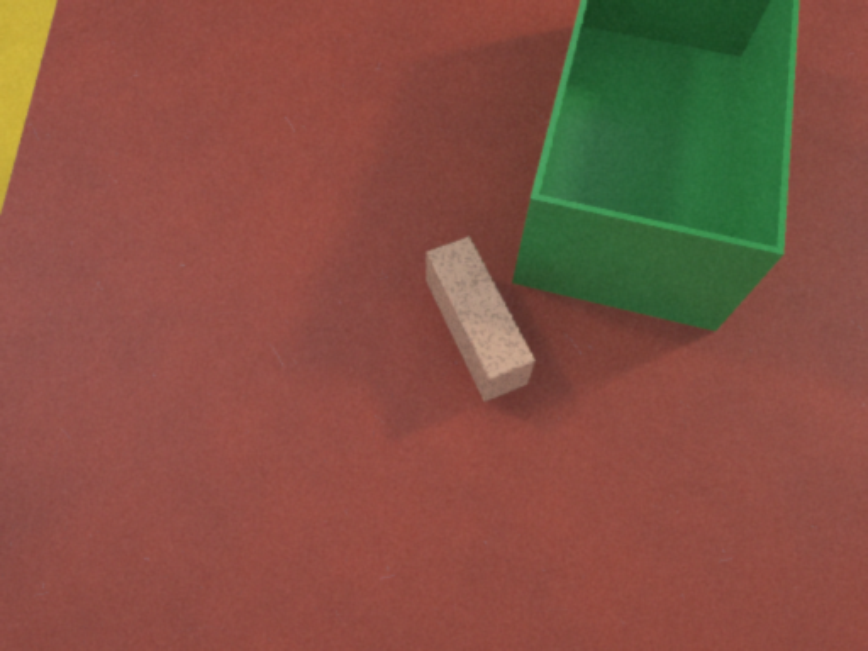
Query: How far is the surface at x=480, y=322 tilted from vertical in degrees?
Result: 90 deg.
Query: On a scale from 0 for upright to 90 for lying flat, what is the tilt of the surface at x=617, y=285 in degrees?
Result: 0 deg.
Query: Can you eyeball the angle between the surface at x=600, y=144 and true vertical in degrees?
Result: 90 deg.
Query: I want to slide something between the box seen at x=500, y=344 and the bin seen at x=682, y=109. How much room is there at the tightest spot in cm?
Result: 1.9 centimeters.
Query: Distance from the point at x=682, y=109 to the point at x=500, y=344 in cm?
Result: 22.1 centimeters.
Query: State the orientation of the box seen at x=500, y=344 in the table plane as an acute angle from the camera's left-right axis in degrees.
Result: 67 deg.
